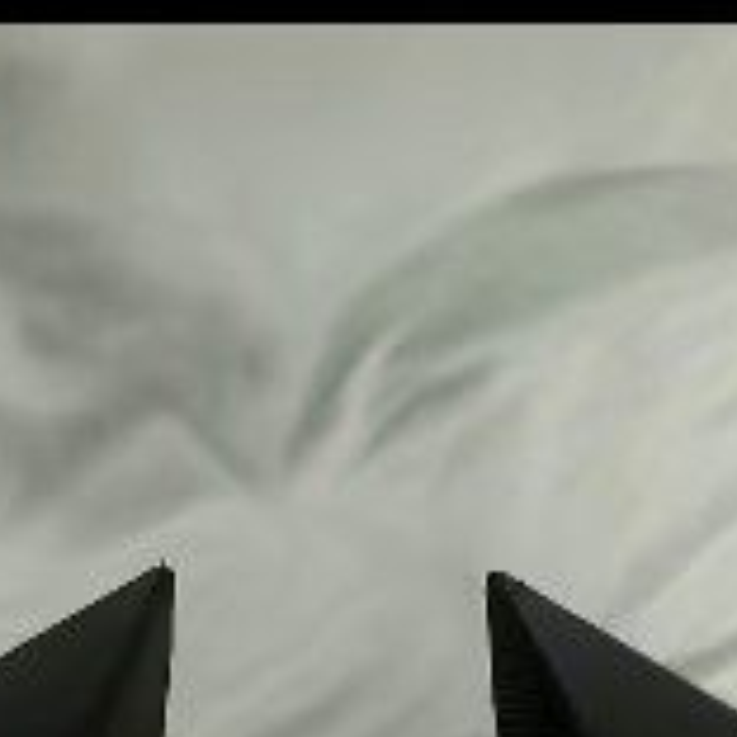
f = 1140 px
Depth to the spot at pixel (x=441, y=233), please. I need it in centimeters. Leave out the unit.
22.2
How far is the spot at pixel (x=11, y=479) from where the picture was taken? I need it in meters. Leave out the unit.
0.200
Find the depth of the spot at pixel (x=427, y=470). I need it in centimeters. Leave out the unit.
26.3
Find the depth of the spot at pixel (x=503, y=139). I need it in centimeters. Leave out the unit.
21.7
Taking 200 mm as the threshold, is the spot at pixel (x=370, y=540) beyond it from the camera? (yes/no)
Yes
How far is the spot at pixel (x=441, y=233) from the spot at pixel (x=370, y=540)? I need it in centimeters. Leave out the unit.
8.1
